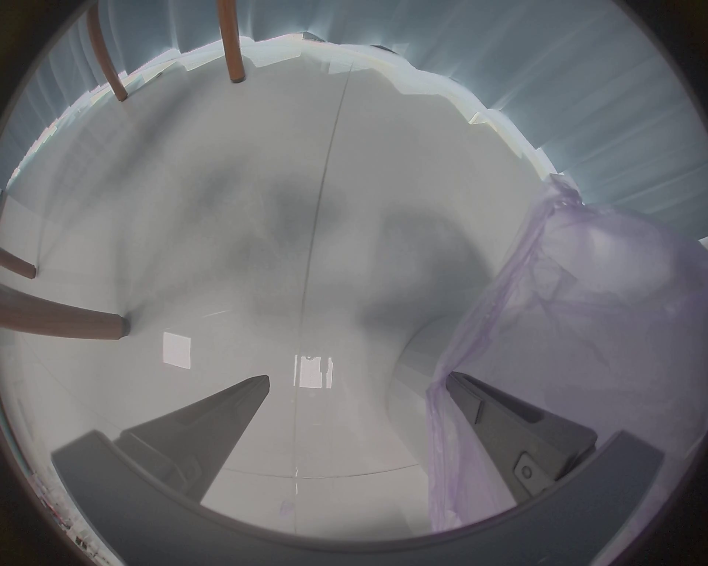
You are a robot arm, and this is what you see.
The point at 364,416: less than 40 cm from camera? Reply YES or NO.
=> YES.
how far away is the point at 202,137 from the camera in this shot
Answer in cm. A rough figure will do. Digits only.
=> 17
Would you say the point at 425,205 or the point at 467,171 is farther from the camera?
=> point at 467,171
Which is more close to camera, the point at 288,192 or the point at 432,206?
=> point at 288,192
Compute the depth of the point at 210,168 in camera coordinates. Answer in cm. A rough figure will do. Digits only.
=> 17
